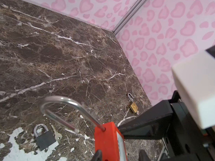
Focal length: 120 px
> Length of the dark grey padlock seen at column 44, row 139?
around 5.1 centimeters
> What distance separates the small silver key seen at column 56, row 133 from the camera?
Its depth is about 28.0 centimeters.
